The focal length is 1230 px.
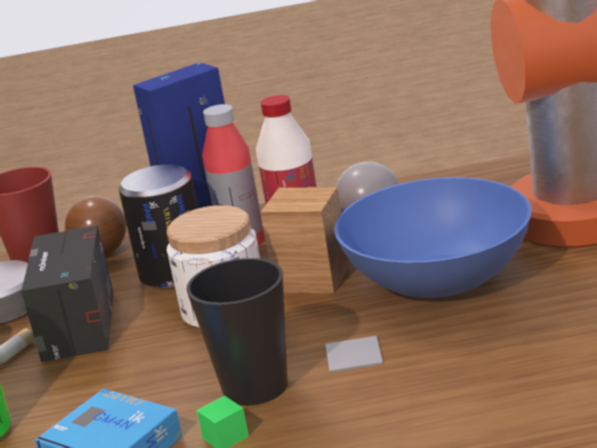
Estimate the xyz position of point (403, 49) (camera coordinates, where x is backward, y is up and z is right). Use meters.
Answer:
(-4.785, 0.677, 0.408)

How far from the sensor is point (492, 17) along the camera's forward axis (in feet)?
3.929

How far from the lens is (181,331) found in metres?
1.164

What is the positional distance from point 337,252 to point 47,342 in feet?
0.947

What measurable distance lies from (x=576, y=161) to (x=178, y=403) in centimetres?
44.8

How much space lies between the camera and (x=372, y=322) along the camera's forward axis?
3.691 ft

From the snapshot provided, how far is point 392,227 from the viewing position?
1234 millimetres

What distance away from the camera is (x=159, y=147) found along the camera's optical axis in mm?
1287

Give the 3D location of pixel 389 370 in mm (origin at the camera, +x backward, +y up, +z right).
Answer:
(-1046, -124, 77)

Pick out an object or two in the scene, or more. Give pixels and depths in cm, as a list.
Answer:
- bottle (230, 166): 126.6 cm
- tile (354, 354): 107.5 cm

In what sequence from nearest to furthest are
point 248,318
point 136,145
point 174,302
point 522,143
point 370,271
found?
point 248,318 < point 370,271 < point 174,302 < point 522,143 < point 136,145

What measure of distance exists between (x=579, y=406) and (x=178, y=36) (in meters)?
4.681

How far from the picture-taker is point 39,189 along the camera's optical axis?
50.94 inches

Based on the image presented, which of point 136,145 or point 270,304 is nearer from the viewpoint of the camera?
point 270,304

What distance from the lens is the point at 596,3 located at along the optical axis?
112.8 cm

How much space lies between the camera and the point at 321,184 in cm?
368.4

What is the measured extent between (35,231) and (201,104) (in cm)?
22.2
